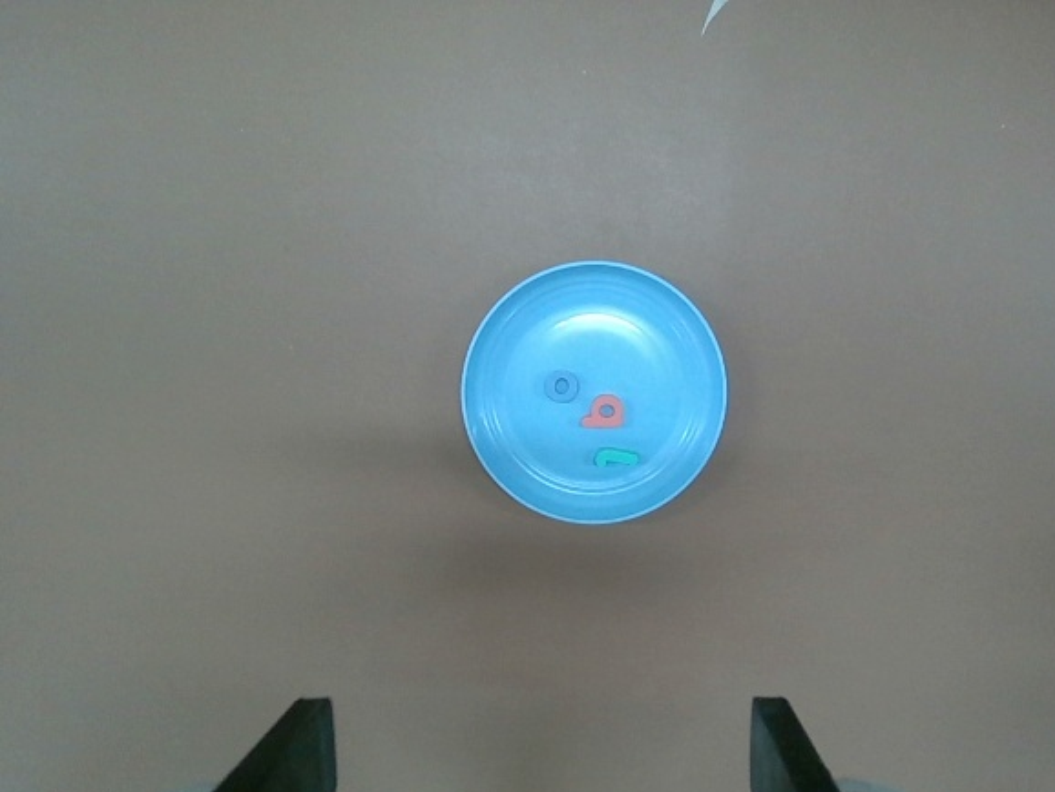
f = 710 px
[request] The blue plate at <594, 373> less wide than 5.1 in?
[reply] No
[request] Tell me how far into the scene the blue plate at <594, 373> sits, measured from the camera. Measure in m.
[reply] 0.543
